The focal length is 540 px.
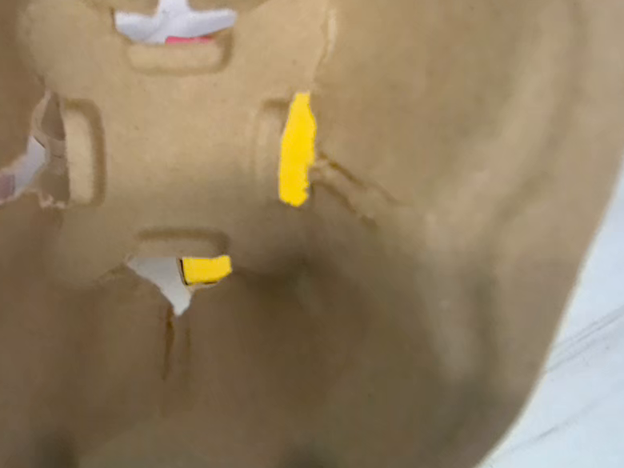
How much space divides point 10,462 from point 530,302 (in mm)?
82

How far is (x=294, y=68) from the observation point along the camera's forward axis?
97mm

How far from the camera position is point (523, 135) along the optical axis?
0.073m

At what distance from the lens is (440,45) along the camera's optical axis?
0.246ft

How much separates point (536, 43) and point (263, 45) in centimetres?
4.2

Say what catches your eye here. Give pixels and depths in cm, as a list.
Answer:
- brown pulp cup carrier (161, 138): 9.9 cm

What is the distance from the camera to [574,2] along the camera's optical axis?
0.067 meters

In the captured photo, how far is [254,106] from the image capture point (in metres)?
0.100

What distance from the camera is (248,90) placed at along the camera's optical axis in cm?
9.8

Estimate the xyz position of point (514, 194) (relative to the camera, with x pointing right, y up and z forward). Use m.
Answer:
(0.024, 0.005, 0.076)

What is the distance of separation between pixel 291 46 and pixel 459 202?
3.8 cm

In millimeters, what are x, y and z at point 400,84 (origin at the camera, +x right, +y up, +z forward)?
(11, 20, 82)

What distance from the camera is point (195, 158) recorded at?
0.339 ft

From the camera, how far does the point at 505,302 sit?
0.273 feet

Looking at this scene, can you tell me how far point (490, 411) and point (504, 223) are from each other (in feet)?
0.095
